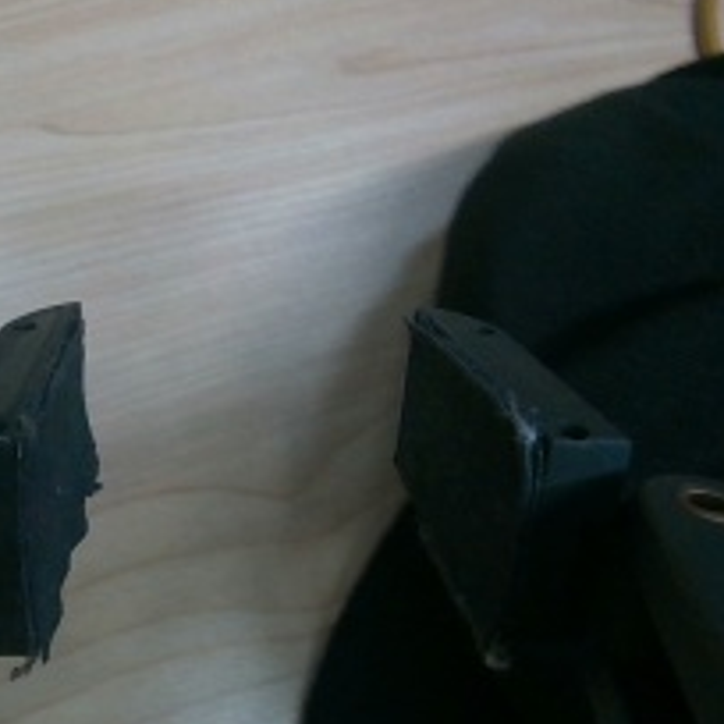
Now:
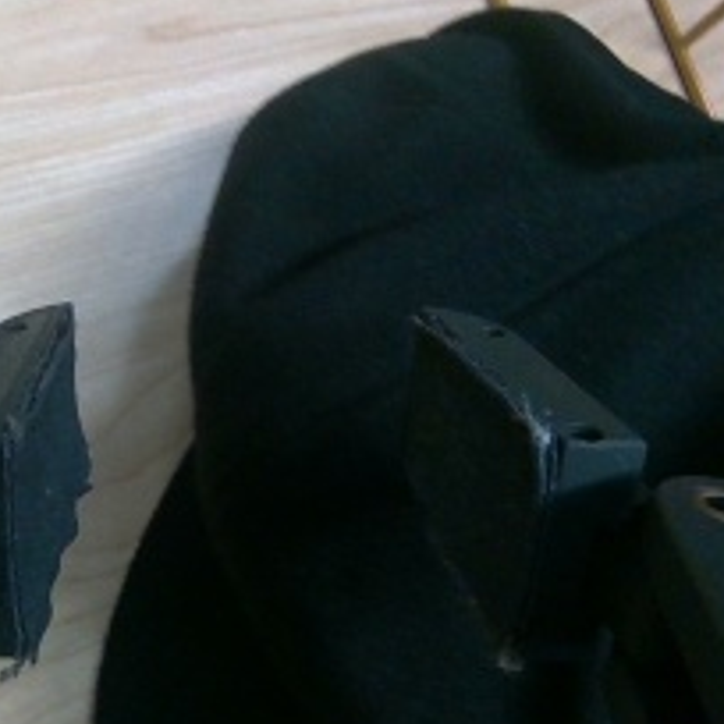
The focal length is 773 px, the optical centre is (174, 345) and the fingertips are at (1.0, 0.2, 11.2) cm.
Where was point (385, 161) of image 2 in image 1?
[644, 216]
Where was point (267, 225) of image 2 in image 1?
[507, 275]
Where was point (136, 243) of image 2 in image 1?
[333, 285]
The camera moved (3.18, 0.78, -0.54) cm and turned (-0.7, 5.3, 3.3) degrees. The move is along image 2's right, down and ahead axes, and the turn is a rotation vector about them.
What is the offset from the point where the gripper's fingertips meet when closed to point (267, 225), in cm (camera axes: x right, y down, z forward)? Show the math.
Match in image 1: (507, 275)
Lens distortion: small
Corrected for the turn = (507, 275) rotated by (0.7, -5.3, -3.3) degrees = (421, 252)
Shift in x = 421 - 267 = 154 px
Pixels from centre = 421 - 174 = 247 px
Depth = (focal length · move right - pixels from centre · move ahead) / shift = (773 · 3.18 - 247 · (-0.54)) / 154 = (2458.14 - (-133.38)) / 154 = 2591.52 / 154 = 16.8 cm
Right of the camera = (x - centre x) · depth / focal length = (267 - 174) · 16.8 / 773 = 2.0 cm
Down from the camera = (y - centre y) · depth / focal length = (225 - 345) · 16.8 / 773 = -2.6 cm
From the fingertips = (right, down, depth) - fingertips = (2.0, -2.6, 16.8) - (1.0, 0.2, 11.2) = (1.0, -2.8, 5.6) cm
If I closed now, would that point be between the fingertips? no
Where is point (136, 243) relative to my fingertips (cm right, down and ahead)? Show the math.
Match in image 1: (333, 285)
Lens distortion: small
Corrected for the turn = (333, 285) rotated by (0.7, -5.3, -3.3) degrees = (256, 270)
Shift in x = 256 - 136 = 120 px
Pixels from centre = 256 - 174 = 82 px
Depth = (focal length · move right - pixels from centre · move ahead) / shift = (773 · 3.18 - 82 · (-0.54)) / 120 = (2458.14 - (-44.28)) / 120 = 2502.42 / 120 = 20.9 cm
Right of the camera = (x - centre x) · depth / focal length = (136 - 174) · 20.9 / 773 = -1.0 cm
Down from the camera = (y - centre y) · depth / focal length = (243 - 345) · 20.9 / 773 = -2.8 cm
From the fingertips = (right, down, depth) - fingertips = (-1.0, -2.8, 20.9) - (1.0, 0.2, 11.2) = (-2.0, -3.0, 9.7) cm
If I closed now, would that point be between the fingertips? no
